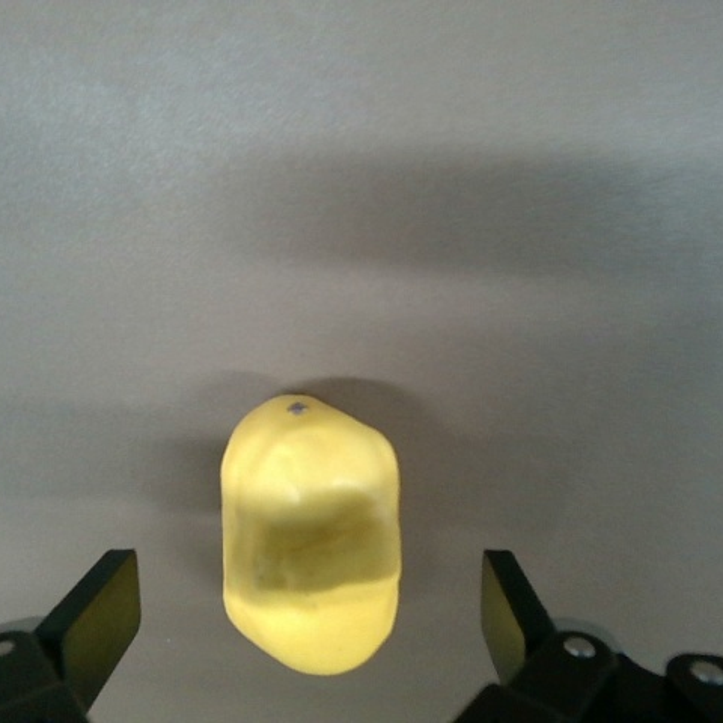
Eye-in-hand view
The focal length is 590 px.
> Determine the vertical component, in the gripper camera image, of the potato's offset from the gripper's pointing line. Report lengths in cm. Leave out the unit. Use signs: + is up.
1.9
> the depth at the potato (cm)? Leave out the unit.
15.5
